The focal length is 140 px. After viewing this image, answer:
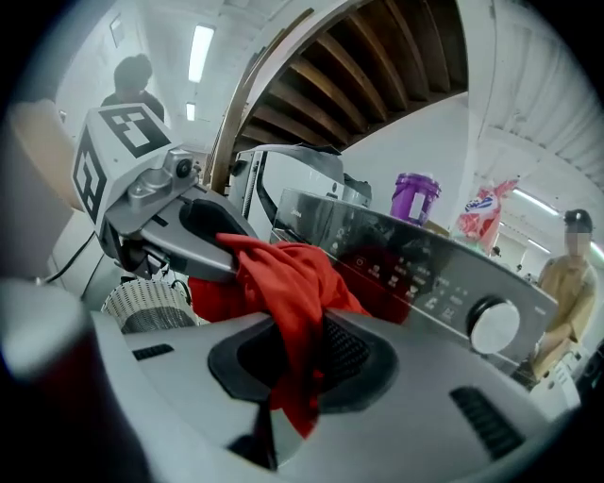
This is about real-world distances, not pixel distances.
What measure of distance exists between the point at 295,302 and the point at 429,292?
0.534 ft

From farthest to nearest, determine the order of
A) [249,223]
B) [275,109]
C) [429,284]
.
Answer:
[275,109]
[249,223]
[429,284]

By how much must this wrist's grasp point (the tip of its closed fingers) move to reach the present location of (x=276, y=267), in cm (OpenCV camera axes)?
(-1.5, -3.2, -0.6)

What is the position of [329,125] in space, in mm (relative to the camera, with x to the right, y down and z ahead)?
(251, -1236, 1313)

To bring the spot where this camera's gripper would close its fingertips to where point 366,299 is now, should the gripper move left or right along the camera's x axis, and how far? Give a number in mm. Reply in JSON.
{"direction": "right", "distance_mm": 94}

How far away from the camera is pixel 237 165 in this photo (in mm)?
757

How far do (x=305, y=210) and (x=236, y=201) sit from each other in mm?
683

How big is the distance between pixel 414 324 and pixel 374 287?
7.5cm

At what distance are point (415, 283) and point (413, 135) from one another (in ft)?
5.734

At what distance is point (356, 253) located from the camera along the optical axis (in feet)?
0.677

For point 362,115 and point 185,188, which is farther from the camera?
point 362,115

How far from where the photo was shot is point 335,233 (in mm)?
237

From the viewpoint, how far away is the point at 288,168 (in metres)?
0.587

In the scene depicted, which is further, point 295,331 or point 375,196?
point 375,196

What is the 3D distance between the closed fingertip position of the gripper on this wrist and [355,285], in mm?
128

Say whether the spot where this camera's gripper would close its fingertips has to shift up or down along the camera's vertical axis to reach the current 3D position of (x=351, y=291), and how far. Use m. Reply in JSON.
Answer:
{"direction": "down", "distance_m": 0.029}

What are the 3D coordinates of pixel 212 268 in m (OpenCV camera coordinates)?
(-0.068, 0.022, 0.090)

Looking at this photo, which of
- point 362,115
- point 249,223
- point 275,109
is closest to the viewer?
point 249,223

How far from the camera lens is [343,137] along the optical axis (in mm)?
1507

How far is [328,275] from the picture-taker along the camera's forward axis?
0.116 m

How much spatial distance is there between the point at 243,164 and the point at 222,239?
0.824 metres

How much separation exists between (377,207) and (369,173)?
41.3 cm

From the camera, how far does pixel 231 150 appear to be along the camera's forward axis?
1.246m

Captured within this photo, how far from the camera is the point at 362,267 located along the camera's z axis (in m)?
0.197

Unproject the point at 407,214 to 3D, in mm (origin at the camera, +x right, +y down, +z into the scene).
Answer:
(335, -79, 414)

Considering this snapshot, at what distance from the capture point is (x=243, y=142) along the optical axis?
1.388 meters

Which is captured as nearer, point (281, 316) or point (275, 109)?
point (281, 316)
